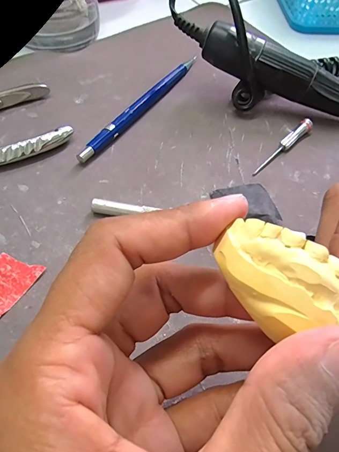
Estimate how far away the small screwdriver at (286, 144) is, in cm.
21.4
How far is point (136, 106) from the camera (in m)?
0.229
